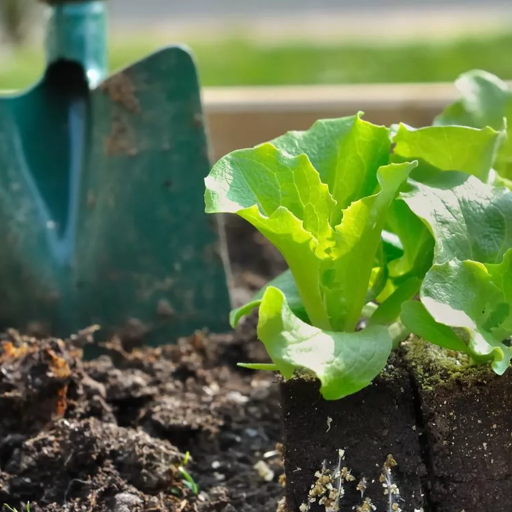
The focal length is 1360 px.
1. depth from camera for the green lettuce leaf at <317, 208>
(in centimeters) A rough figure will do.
37cm
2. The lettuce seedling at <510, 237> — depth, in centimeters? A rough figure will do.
38cm
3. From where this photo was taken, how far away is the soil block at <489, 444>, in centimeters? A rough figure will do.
37cm
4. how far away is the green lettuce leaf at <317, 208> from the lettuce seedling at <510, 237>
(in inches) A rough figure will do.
2in
